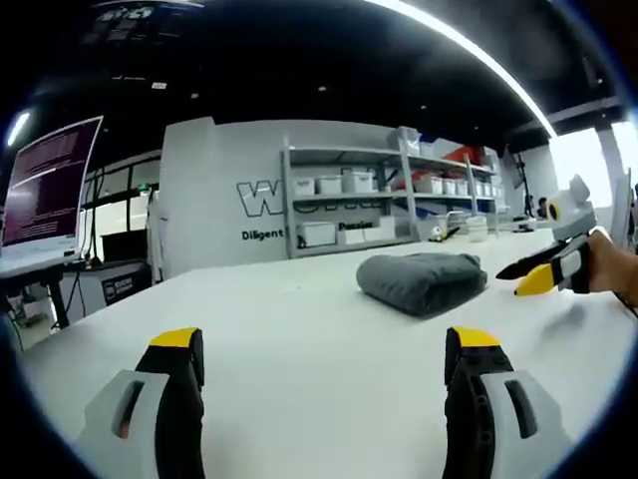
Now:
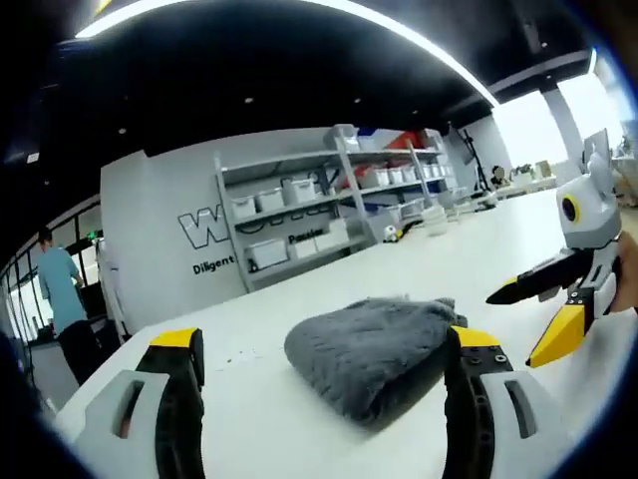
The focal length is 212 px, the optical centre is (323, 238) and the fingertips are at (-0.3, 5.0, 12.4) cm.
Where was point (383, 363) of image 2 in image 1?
[429, 273]
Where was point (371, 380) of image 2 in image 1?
[420, 281]
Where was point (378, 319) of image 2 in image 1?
[426, 258]
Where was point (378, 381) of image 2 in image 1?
[425, 283]
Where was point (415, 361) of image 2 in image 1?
[451, 278]
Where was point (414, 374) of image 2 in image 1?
[451, 289]
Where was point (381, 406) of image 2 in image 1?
[427, 301]
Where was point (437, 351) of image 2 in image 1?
[467, 280]
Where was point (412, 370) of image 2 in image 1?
[449, 284]
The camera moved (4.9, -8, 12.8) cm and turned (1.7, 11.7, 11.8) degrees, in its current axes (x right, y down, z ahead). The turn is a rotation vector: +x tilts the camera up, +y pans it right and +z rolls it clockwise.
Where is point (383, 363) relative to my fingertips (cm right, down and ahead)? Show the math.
In image 1: (429, 273)
Lens distortion: too large to triangulate
Estimated depth ≈ 14.6 cm
Right of the camera ≈ 4.9 cm
Down from the camera ≈ 10.2 cm
From the fingertips = (right, down, depth) - fingertips = (4.9, 10.2, 14.6) - (-0.3, 5.0, 12.4) = (5.2, 5.2, 2.2) cm
Would closing now pinch that exact spot? no
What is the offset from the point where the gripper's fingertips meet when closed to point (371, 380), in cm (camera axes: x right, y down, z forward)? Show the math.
In image 1: (420, 281)
Lens distortion: too large to triangulate
Estimated depth ≈ 13.5 cm
Right of the camera ≈ 3.8 cm
Down from the camera ≈ 11.1 cm
From the fingertips = (right, down, depth) - fingertips = (3.8, 11.1, 13.5) - (-0.3, 5.0, 12.4) = (4.1, 6.1, 1.1) cm
Would closing now pinch that exact spot? no
